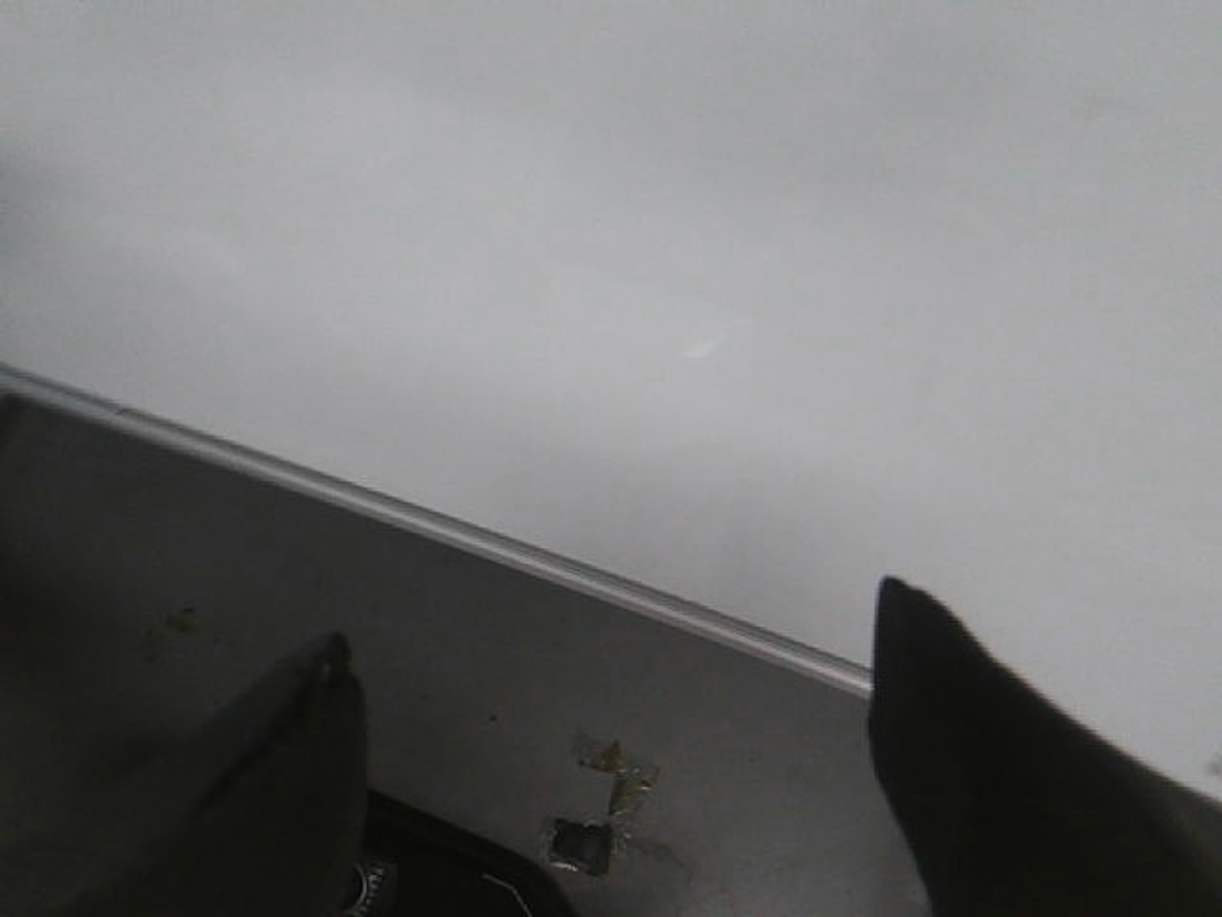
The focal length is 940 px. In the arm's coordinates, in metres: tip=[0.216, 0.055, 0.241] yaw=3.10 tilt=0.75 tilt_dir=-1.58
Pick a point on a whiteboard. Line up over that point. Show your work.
Whiteboard: at (757, 306)
Going straight down, the gripper lands at: (662, 812)
Offset right in the image ≈ 0.042 m
Offset up in the image ≈ 0.149 m
Image right, in the arm's axes = (cos(yaw), sin(yaw)) = (cos(3.10), sin(3.10)) = (-0.999, 0.042)
Image up, in the arm's axes = (-sin(yaw), cos(yaw)) = (-0.042, -0.999)
Move = offset right × image right + offset up × image up = 0.042 × (-0.999, 0.042) + 0.149 × (-0.042, -0.999) = (-0.048, -0.147) m
Target = tip + move = (0.216, 0.055) + (-0.048, -0.147) = (0.168, -0.092) m
Length of the move = √((-0.048)² + (-0.147)²) = 0.155 m
Lined up already (within 0.02 m)? 0.155 ≥ 0.02, so no
